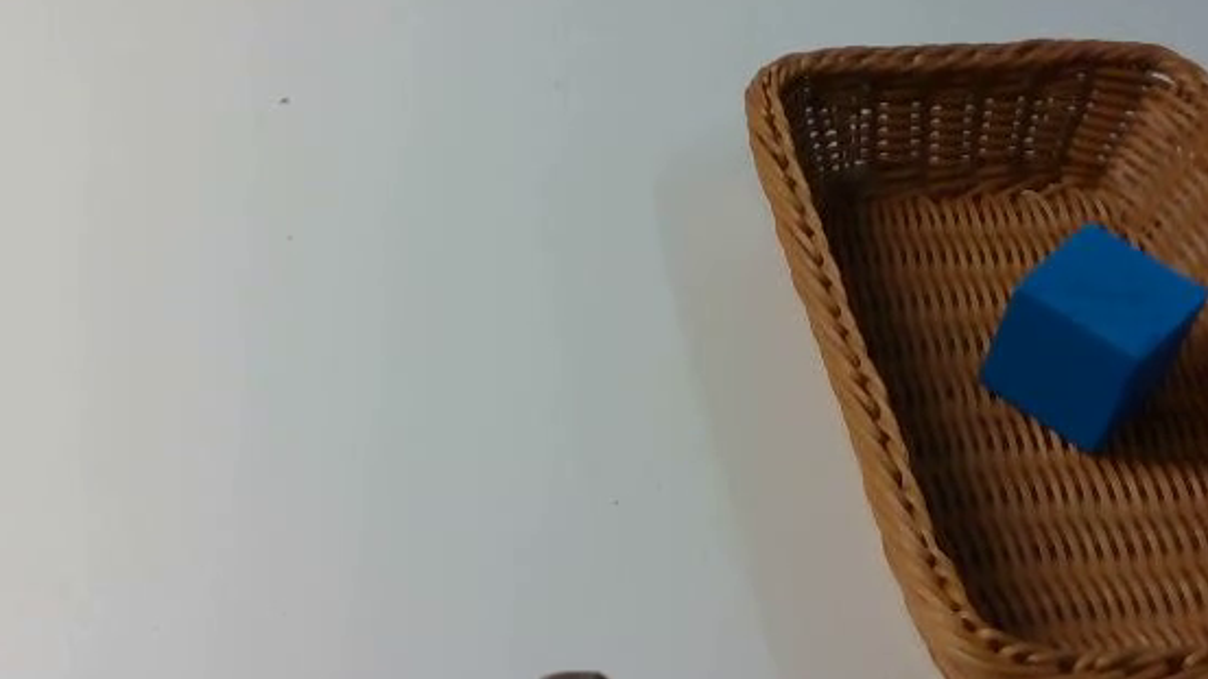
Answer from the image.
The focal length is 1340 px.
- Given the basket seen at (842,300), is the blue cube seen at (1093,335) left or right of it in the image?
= right
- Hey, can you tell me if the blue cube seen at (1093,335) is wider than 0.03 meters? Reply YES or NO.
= YES.
